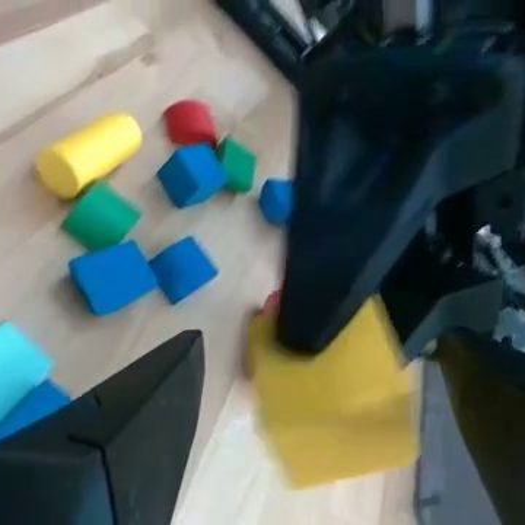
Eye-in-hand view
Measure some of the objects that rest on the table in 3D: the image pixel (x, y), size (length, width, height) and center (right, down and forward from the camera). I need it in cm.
1. yellow cylinder: [69, 165], [6.0, 2.8, 2.8], [-10.0, -6.0, 27.7] cm
2. green cube: [101, 219], [3.1, 2.9, 2.1], [-9.1, -2.3, 26.6] cm
3. blue cube: [194, 174], [3.4, 3.1, 3.1], [-4.8, -5.7, 32.4] cm

